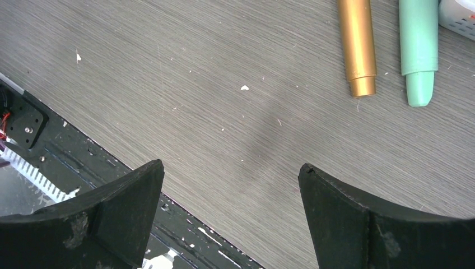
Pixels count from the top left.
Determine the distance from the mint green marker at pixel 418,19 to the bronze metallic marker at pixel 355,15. 2.4 inches.
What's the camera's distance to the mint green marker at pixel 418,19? 9.7 inches.
